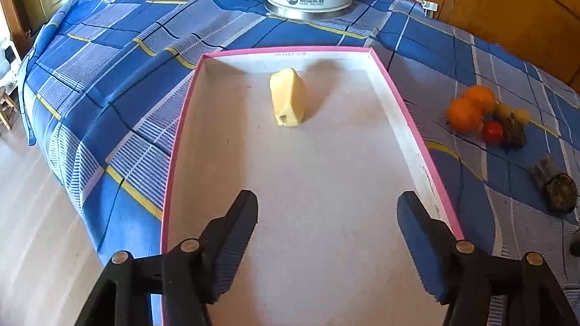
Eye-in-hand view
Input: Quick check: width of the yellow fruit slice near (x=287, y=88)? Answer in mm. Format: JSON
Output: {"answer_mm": 28}
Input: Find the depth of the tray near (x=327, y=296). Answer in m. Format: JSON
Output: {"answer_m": 0.14}
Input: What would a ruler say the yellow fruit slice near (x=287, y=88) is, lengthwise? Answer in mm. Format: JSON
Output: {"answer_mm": 51}
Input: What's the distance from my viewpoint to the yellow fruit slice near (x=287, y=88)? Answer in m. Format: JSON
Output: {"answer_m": 0.21}
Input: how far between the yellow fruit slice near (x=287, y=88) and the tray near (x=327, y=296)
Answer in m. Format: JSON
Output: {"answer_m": 0.16}
